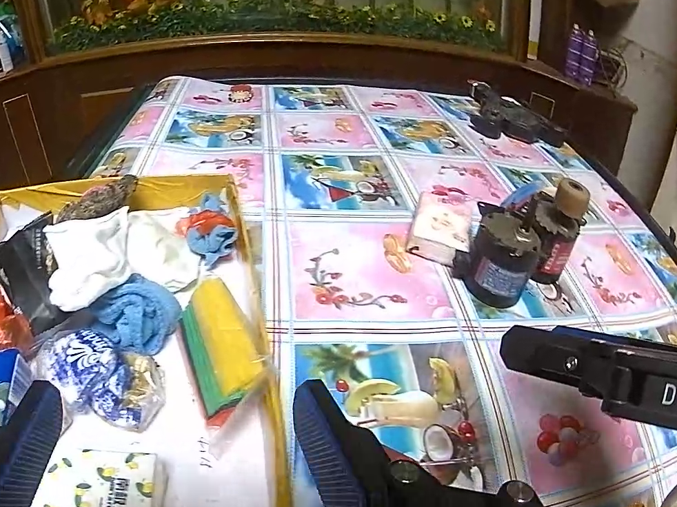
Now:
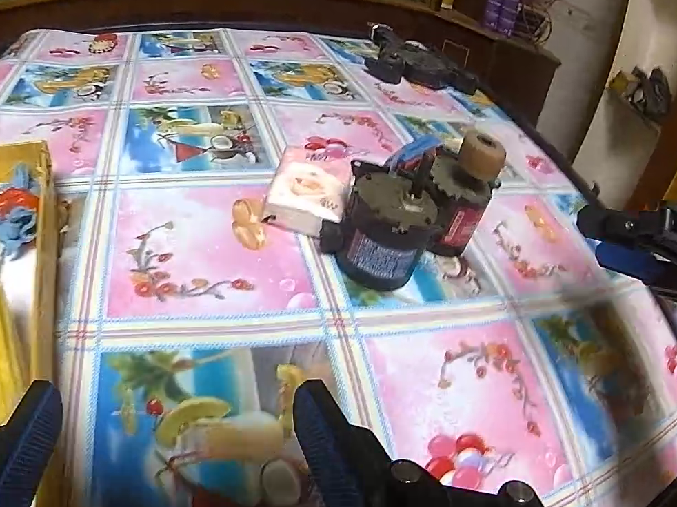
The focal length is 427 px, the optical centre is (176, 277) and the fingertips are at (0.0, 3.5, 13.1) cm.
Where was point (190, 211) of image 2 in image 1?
[350, 241]
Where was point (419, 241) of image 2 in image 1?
[529, 265]
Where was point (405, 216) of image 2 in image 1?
[519, 245]
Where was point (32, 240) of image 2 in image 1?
[229, 253]
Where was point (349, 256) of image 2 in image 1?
[476, 278]
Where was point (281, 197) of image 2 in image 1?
[423, 232]
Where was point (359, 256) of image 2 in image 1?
[484, 278]
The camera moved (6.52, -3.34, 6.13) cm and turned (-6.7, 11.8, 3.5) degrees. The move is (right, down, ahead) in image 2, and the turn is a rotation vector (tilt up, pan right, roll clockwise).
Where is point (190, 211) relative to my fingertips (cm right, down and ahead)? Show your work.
Match in image 1: (350, 241)
Lens distortion: too large to triangulate
Depth ≈ 31.2 cm
Right of the camera = (x - centre x) · depth / focal length = (190 - 176) · 31.2 / 427 = 1.0 cm
Down from the camera = (y - centre y) · depth / focal length = (211 - 277) · 31.2 / 427 = -4.8 cm
From the fingertips = (right, down, depth) - fingertips = (1.0, -4.8, 31.2) - (0.0, 3.5, 13.1) = (1.0, -8.3, 18.1) cm
Would closing now pinch that exact spot? no
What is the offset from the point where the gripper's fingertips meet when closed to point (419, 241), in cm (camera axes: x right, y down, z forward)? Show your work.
Match in image 1: (529, 265)
Lens distortion: too large to triangulate
Depth ≈ 22.7 cm
Right of the camera ≈ 14.6 cm
Down from the camera ≈ -2.2 cm
From the fingertips = (right, down, depth) - fingertips = (14.6, -2.2, 22.7) - (0.0, 3.5, 13.1) = (14.6, -5.7, 9.6) cm
Would closing now pinch that exact spot? no
